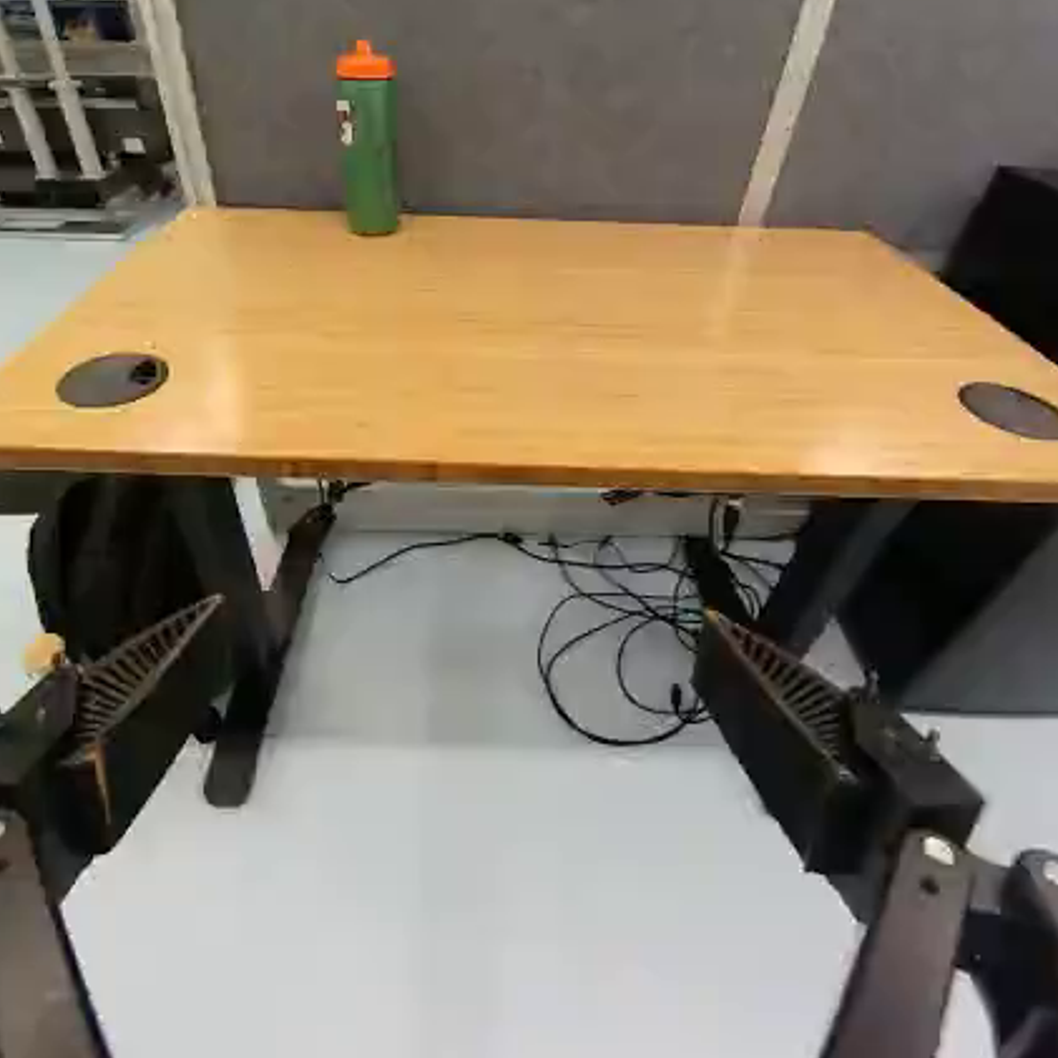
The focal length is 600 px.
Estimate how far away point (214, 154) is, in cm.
89.0
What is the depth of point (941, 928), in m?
0.091
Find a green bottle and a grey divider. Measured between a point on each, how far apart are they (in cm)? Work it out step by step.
Green bottle: pixel (368, 124), depth ≈ 75.0 cm
Grey divider: pixel (584, 16), depth ≈ 78.2 cm
Gap across the image ≈ 32.3 cm
Depth gap = 78.2 - 75.0 = 3.2 cm
Total distance = √(gap across the image² + depth gap²) = √(32.3² + 3.2²) = 32.5 cm
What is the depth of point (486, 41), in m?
0.802
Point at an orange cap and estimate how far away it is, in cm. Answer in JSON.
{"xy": [363, 66], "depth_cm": 71.4}
